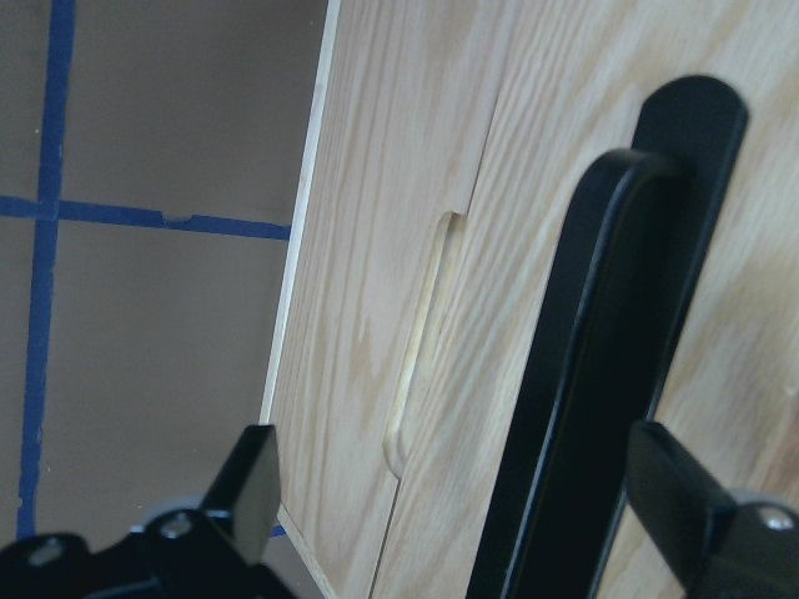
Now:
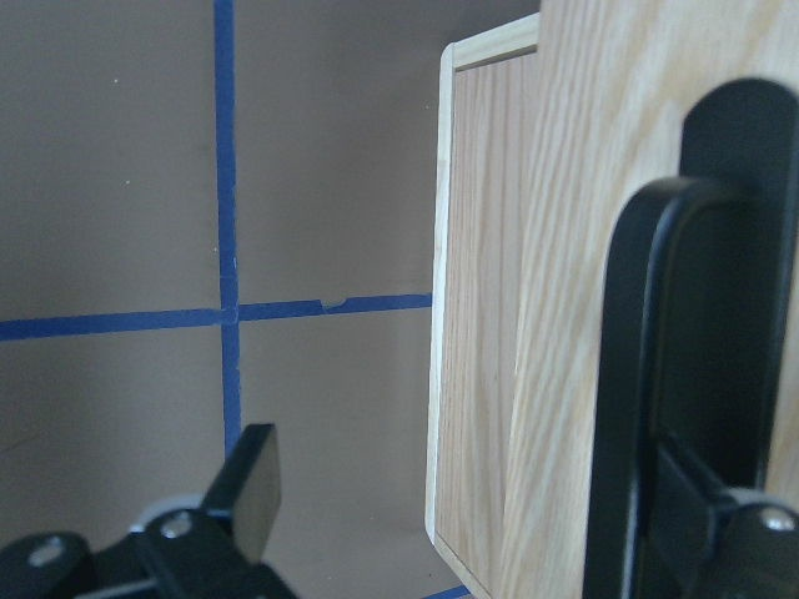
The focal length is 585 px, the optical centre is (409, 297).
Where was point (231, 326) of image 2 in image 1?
[48, 222]
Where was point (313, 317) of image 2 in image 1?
[151, 229]
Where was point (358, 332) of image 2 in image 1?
[202, 254]
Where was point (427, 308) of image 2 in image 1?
[282, 241]
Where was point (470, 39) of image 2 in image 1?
out of view
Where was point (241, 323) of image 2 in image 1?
[61, 222]
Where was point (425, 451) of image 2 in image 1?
[261, 388]
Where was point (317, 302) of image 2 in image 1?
[158, 214]
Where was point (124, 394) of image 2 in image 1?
out of view
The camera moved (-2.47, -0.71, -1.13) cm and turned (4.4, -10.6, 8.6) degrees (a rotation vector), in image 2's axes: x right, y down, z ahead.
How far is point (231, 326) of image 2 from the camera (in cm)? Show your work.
In image 1: (48, 222)
Lens distortion: small
With the camera's turn undone = (48, 222) rotated by (-4.4, 10.6, -8.6) degrees = (181, 314)
Parallax in x = 181 − 231 = -50 px
Pixels from centre = 181 − 409 = -228 px
Depth = (focal length × move right − pixels from centre × move ahead) ÷ parallax = (585 × (-2.47) − (-228) × (-1.13)) ÷ (-50) = (-1444.95 − 257.64) ÷ (-50) = -1702.59 ÷ (-50) = 34.1 cm
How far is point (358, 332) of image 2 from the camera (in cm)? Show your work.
In image 1: (202, 254)
Lens distortion: small
With the camera's turn undone = (202, 254) rotated by (-4.4, 10.6, -8.6) degrees = (317, 322)
Parallax in x = 317 − 358 = -41 px
Pixels from centre = 317 − 409 = -92 px
Depth = (focal length × move right − pixels from centre × move ahead) ÷ parallax = (585 × (-2.47) − (-92) × (-1.13)) ÷ (-41) = (-1444.95 − 103.96) ÷ (-41) = -1548.91 ÷ (-41) = 37.8 cm
